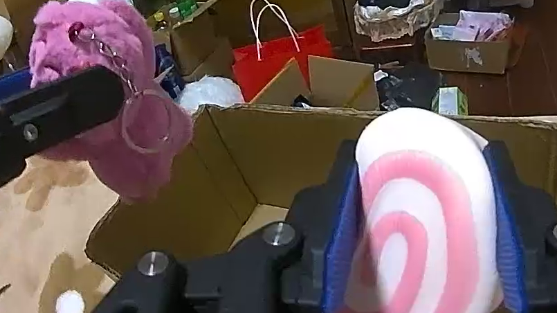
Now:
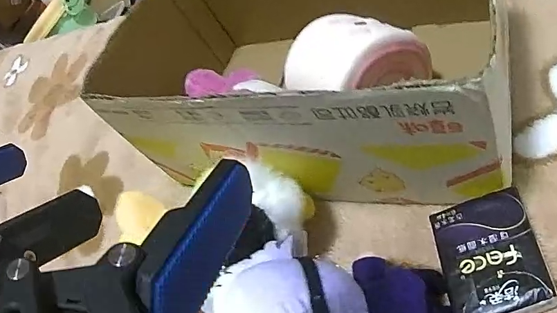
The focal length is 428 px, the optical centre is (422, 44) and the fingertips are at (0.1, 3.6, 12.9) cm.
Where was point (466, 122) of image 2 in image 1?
out of view
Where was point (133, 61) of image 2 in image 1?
[149, 218]
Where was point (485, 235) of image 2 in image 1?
out of view
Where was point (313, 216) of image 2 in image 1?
out of view
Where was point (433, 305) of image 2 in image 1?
out of view
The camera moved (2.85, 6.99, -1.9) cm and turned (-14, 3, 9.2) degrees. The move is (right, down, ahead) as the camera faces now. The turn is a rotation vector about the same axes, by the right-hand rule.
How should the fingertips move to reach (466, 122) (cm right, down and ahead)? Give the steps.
Same point in image 1: out of view, so can't triangulate
Depth by eye ≈ 15.9 cm
Right of the camera = (x − centre x) × depth ÷ focal length = (466 − 422) × 15.9 ÷ 428 = 1.6 cm
Down from the camera = (y − centre y) × depth ÷ focal length = (122 − 44) × 15.9 ÷ 428 = 2.9 cm
Offset = (right, down, depth) − fingertips = (1.6, 2.9, 15.9) − (0.1, 3.6, 12.9) = (1.5, -0.7, 3.0) cm
Would closing now pinch that exact spot? no
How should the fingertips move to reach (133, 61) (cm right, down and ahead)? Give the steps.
Same point in image 1: (149, 218)
Lens distortion: too large to triangulate
Depth by eye ≈ 24.3 cm
Right of the camera ≈ -19.6 cm
Down from the camera ≈ 1.2 cm
Offset = (right, down, depth) − fingertips = (-19.6, 1.2, 24.3) − (0.1, 3.6, 12.9) = (-19.7, -2.4, 11.4) cm
Would closing now pinch that exact spot? no
